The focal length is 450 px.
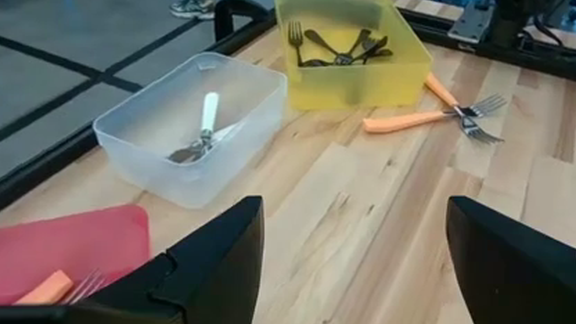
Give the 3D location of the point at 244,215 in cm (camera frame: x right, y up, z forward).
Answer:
(-0.9, -1.1, 9.5)

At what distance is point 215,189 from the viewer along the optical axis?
459 millimetres

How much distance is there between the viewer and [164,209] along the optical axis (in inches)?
17.63

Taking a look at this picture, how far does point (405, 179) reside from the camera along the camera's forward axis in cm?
48.2

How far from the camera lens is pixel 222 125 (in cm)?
54.3

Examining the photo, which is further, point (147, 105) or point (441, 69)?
point (441, 69)

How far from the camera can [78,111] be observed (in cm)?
195.4

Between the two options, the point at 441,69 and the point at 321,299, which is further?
the point at 441,69

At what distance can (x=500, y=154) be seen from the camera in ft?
1.689

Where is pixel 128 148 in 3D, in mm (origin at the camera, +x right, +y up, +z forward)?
(-150, 13, 431)

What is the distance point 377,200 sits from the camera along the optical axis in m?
0.458

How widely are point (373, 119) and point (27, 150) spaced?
1649 millimetres

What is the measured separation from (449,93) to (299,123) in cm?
22.4

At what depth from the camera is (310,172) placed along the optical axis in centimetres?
49.0

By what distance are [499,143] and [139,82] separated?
190.0 centimetres

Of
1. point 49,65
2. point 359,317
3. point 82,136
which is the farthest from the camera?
point 49,65

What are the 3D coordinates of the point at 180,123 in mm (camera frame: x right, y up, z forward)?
(-126, 45, 535)

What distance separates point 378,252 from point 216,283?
0.356 m

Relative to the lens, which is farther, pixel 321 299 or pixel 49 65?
pixel 49 65

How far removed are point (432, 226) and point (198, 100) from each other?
0.312 metres

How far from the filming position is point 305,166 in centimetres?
49.6

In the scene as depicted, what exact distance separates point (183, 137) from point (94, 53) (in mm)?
2082

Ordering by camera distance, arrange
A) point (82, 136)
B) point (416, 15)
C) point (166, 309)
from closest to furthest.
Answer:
point (166, 309), point (82, 136), point (416, 15)
